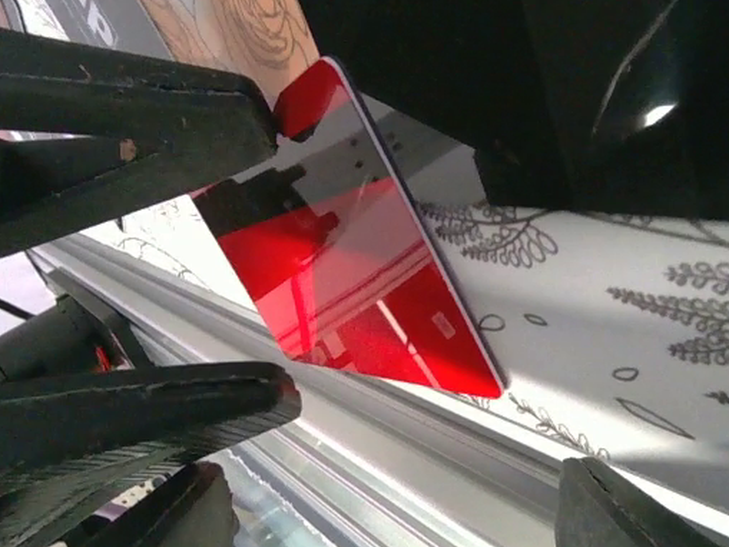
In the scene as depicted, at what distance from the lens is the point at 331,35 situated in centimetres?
7.7

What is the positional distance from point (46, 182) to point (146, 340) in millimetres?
222

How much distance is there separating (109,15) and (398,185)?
0.280 ft

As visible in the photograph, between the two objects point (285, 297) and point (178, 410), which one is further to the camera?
point (285, 297)

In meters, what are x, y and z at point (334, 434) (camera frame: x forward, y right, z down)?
(0.166, -0.008, 0.043)

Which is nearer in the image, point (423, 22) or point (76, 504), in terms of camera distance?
point (423, 22)

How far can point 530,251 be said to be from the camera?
0.070m

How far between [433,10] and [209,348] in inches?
7.28

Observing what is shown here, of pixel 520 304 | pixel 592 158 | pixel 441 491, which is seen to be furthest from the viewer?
pixel 441 491

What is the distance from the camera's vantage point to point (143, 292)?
298 mm

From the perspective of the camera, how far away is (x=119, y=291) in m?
0.318

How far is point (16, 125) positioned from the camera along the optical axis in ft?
0.280

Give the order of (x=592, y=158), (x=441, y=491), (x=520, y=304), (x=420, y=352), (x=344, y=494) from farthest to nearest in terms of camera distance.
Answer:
(x=344, y=494), (x=441, y=491), (x=420, y=352), (x=520, y=304), (x=592, y=158)

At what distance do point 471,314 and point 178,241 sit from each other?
12.3 cm

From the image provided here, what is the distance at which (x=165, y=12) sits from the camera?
0.110 metres

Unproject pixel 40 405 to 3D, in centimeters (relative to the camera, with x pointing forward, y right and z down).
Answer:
(6.7, -3.5, 1.4)

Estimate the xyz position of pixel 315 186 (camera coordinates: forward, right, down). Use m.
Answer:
(0.101, -0.008, -0.014)

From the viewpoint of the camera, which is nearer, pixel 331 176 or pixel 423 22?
pixel 423 22

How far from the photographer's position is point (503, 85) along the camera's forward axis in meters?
0.060

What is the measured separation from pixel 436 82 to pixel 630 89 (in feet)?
0.075

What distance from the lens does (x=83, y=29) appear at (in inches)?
5.79

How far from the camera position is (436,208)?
0.260ft

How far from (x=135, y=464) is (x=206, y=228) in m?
0.088
